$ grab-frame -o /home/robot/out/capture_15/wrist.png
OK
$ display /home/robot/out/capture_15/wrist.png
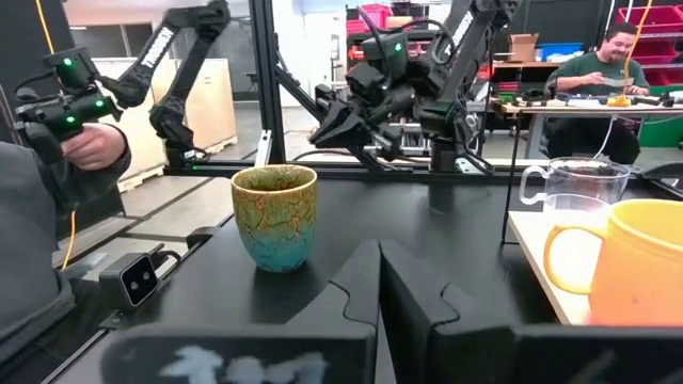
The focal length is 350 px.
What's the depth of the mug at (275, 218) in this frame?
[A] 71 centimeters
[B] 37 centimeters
[B]
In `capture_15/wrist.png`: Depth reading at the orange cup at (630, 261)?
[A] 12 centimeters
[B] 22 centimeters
[B]
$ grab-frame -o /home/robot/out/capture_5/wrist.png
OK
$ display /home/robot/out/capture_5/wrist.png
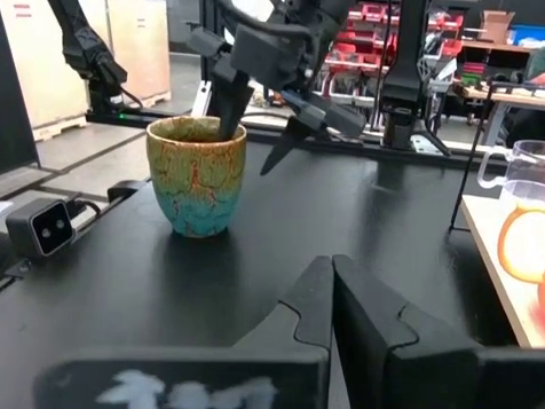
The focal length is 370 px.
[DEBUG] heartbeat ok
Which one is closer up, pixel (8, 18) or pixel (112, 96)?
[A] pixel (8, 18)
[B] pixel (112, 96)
[B]
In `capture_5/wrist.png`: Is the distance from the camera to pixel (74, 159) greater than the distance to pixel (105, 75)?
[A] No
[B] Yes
[B]
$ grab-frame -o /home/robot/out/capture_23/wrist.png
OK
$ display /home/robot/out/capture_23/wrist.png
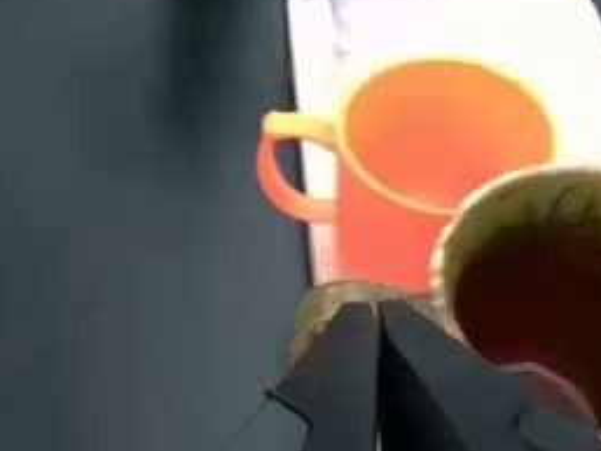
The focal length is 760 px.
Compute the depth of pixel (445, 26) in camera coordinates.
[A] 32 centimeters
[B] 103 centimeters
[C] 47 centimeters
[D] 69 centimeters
[C]
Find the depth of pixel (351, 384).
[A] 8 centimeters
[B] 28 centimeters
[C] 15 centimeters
[A]
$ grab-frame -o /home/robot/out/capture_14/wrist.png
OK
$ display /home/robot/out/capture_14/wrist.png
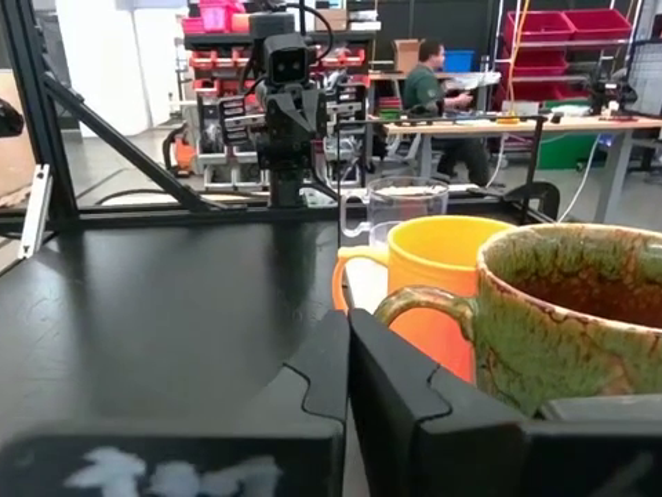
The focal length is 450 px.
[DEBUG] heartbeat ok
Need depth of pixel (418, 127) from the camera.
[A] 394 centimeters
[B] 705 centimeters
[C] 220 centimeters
[C]
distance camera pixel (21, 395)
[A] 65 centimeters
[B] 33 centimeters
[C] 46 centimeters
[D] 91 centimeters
[B]
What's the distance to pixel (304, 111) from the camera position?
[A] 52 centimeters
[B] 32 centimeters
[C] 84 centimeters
[A]
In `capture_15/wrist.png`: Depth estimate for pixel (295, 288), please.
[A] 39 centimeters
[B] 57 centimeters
[A]
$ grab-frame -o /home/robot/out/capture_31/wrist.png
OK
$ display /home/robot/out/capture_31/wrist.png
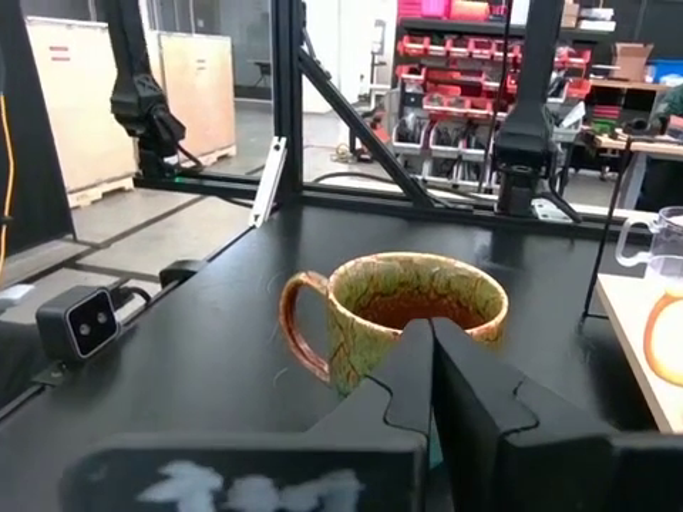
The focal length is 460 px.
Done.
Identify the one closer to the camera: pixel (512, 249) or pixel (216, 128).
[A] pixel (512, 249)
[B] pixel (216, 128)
[A]
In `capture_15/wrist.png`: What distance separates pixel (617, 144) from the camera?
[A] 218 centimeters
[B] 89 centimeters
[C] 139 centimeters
[A]
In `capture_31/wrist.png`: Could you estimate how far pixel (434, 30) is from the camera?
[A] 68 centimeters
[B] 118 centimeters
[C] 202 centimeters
[C]
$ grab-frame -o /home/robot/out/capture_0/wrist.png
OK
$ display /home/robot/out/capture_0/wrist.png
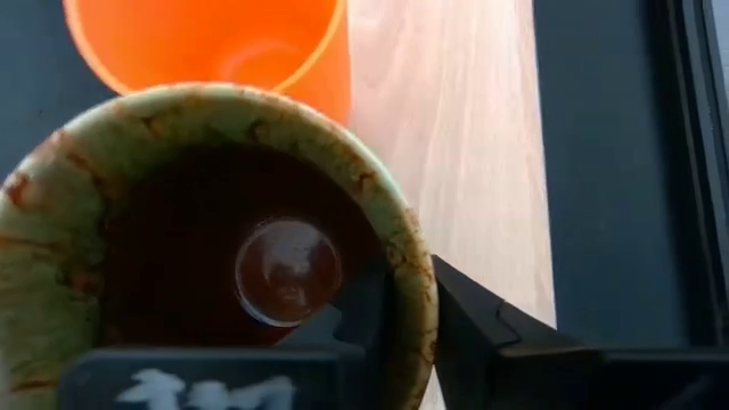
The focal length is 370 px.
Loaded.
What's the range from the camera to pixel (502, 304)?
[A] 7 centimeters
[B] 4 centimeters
[A]
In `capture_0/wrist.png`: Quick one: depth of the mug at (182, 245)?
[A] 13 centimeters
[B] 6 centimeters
[A]
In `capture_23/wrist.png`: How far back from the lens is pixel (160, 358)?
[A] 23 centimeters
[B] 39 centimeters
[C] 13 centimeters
[B]
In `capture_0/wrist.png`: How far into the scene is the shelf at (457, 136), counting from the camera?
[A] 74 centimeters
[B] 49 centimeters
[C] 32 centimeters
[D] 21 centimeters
[D]
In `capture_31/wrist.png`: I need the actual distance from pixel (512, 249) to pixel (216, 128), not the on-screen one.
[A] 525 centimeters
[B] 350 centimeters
[B]
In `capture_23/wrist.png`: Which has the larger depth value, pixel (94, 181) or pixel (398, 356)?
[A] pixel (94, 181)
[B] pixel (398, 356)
[A]
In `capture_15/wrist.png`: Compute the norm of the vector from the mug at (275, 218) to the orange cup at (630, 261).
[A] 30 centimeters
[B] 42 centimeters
[A]
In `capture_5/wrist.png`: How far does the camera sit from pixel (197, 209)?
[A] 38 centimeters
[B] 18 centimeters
[A]
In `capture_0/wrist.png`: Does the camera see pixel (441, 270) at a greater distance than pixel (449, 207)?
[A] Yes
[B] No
[B]
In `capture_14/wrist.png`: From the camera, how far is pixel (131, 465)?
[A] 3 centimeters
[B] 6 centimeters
[A]
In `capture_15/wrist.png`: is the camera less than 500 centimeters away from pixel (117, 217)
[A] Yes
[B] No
[A]
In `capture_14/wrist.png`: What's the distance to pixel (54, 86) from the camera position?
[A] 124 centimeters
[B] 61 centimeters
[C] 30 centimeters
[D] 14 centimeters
[B]
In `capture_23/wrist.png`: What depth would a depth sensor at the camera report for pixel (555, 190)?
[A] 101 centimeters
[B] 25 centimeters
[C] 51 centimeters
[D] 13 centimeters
[B]
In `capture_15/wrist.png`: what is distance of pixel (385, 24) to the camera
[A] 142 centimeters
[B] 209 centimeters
[B]
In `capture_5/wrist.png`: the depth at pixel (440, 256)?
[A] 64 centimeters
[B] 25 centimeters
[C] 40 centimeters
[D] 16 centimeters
[C]
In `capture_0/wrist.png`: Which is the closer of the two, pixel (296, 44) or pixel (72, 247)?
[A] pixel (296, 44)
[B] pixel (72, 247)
[B]
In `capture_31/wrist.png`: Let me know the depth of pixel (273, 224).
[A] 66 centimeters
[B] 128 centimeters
[A]
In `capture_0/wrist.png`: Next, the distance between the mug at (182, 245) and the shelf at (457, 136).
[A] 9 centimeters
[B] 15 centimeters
[B]
